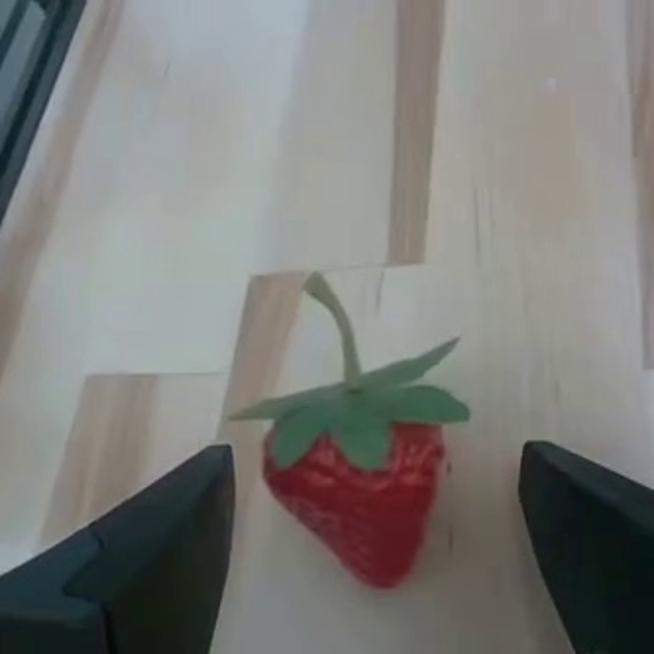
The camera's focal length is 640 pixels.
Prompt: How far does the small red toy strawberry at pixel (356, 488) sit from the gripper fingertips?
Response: 1.9 centimeters

